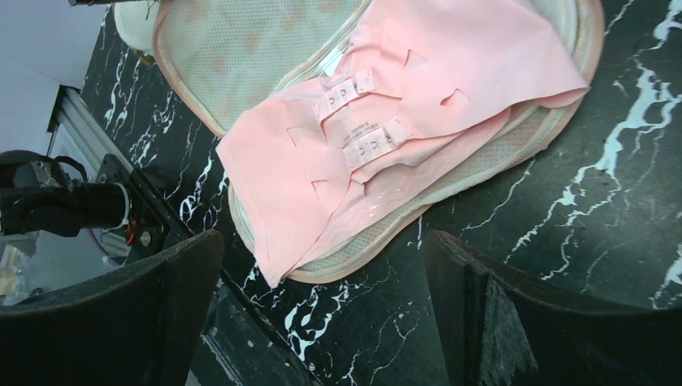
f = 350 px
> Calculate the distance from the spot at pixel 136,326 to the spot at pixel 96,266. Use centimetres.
Roughly 57.3 centimetres in a straight line.
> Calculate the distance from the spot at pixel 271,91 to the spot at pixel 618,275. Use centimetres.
Roughly 32.1 centimetres in a straight line.
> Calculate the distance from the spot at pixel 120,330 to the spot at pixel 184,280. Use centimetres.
Roughly 3.2 centimetres in a straight line.
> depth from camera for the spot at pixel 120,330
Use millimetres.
Its depth is about 77 millimetres.
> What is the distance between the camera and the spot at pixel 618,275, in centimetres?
20.5 centimetres, roughly.
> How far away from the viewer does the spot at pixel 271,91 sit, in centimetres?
That's 35.8 centimetres.
